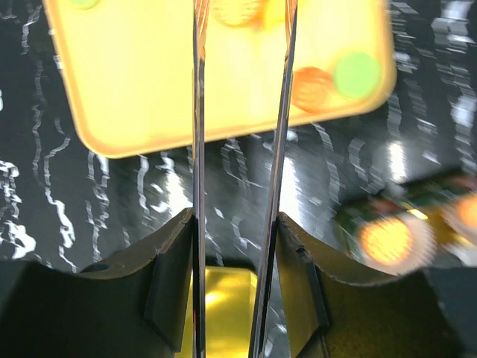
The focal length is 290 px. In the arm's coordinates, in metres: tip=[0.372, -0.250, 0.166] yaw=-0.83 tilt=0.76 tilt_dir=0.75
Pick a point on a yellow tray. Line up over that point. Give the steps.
Yellow tray: pixel (124, 51)
Spot straight below the gripper: (238, 184)
Offset right in the image: about -0.113 m
Offset up in the image: about 0.129 m
Image right, in the arm's axes = (cos(yaw), sin(yaw)) = (cos(-0.83), sin(-0.83)) = (0.675, -0.738)
Image up, in the arm's axes = (-sin(yaw), cos(yaw)) = (0.738, 0.675)
Move = offset right * image right + offset up * image up = -0.113 * (0.675, -0.738) + 0.129 * (0.738, 0.675) = (0.019, 0.170) m
Goal = tip + move = (0.372, -0.250) + (0.019, 0.170) = (0.391, -0.080) m
Length of the move = sqrt(0.019^2 + 0.170^2) = 0.171 m
Lined up to begin with (within 0.02 m)? 0.171 >= 0.02, so no
